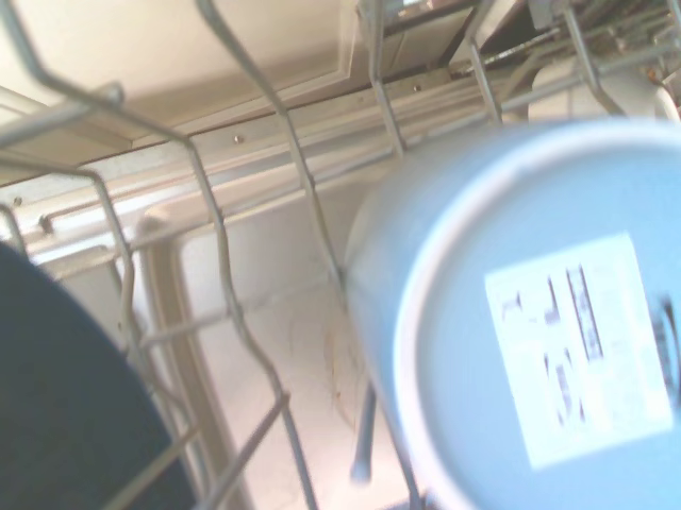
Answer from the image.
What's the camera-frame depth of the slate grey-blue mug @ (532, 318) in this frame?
4.2 inches.
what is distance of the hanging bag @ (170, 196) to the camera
No hanging bag in this image.
